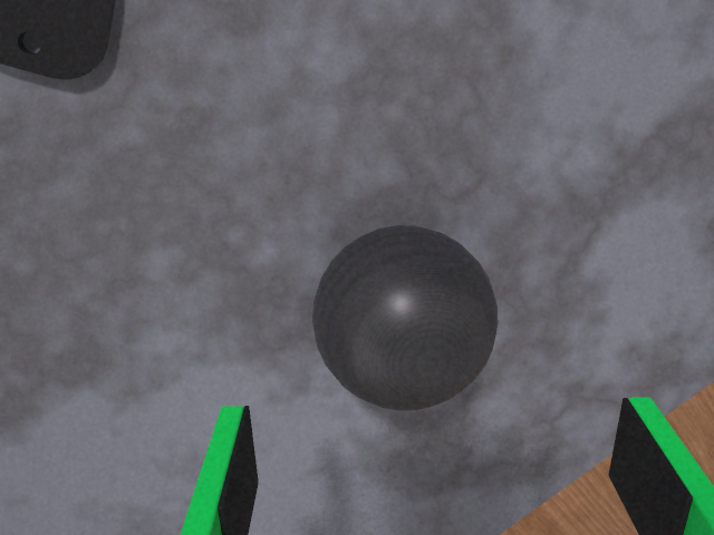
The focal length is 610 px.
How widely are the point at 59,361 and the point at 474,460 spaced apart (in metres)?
0.12

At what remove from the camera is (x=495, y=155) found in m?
0.14

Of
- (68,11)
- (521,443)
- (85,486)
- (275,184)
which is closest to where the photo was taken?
(68,11)

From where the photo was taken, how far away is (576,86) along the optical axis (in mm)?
141

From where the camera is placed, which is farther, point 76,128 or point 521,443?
point 521,443

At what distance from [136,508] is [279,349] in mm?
61

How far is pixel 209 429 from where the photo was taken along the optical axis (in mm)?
159

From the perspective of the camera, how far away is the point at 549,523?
1.17m

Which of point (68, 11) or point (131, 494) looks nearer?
point (68, 11)

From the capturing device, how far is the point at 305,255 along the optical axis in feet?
0.48

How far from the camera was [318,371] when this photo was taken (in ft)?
0.52

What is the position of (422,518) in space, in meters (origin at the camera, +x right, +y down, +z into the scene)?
(0.020, 0.076, 0.186)

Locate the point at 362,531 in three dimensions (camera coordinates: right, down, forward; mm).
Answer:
(2, 79, 183)

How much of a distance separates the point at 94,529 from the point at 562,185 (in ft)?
0.50

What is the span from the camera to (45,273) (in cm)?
13.6

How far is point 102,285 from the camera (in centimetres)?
13.9

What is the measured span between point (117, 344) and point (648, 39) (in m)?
0.14
